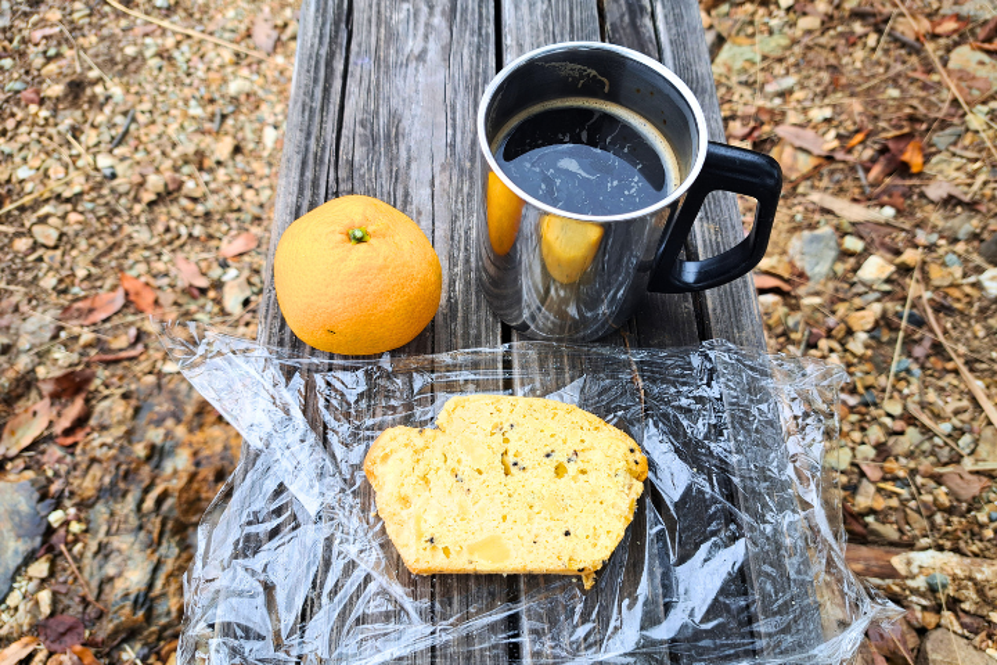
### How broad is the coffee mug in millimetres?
Somewhere near 107 millimeters.

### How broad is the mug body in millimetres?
Somewhere near 67 millimeters.

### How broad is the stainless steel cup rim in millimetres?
Somewhere near 80 millimeters.

